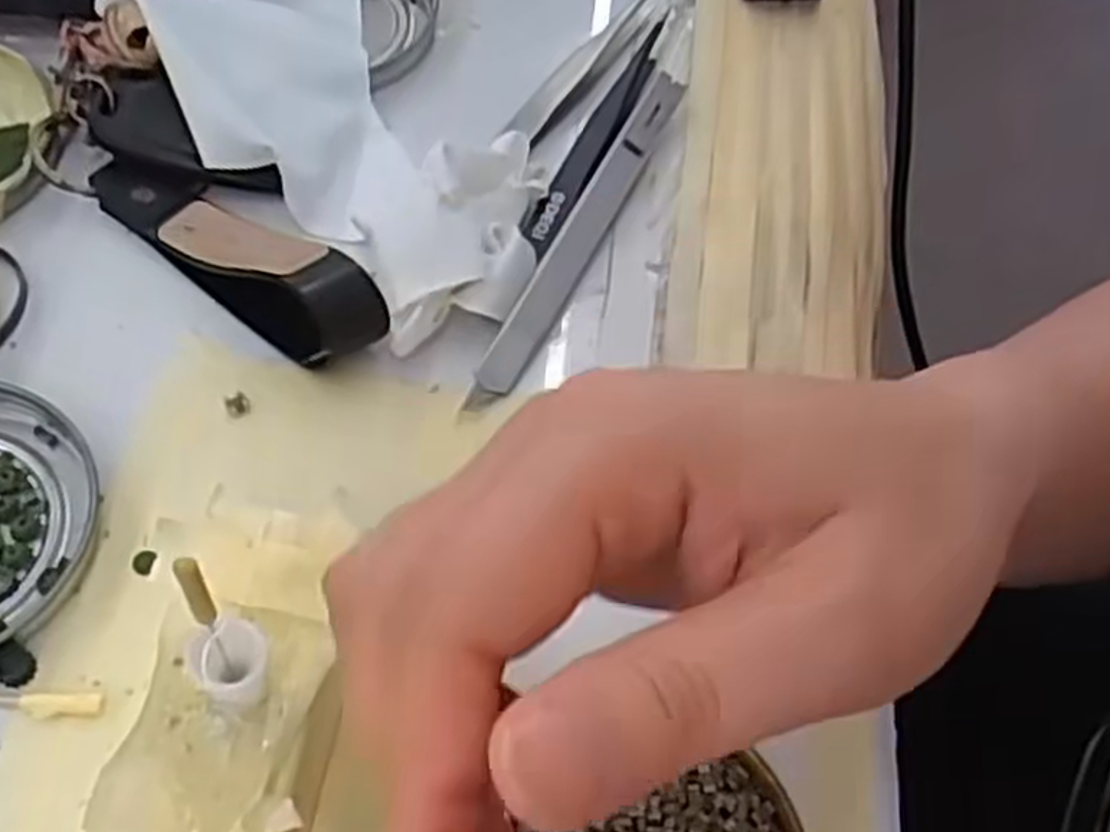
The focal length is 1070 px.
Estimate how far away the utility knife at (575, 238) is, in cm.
30.9
